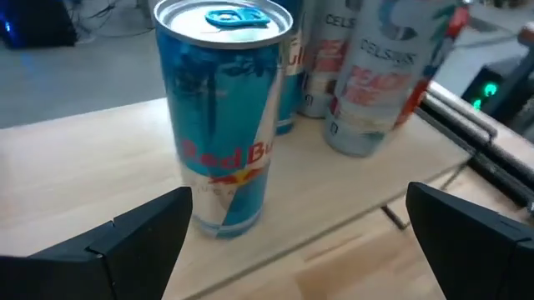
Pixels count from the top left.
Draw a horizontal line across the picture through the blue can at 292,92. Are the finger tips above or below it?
below

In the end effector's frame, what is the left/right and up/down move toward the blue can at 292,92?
0.4 inches to the right, 1.0 inches up

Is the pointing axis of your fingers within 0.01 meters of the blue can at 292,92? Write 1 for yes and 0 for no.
0

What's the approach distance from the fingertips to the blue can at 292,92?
5.3 inches

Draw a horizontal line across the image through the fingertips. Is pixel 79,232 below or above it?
below

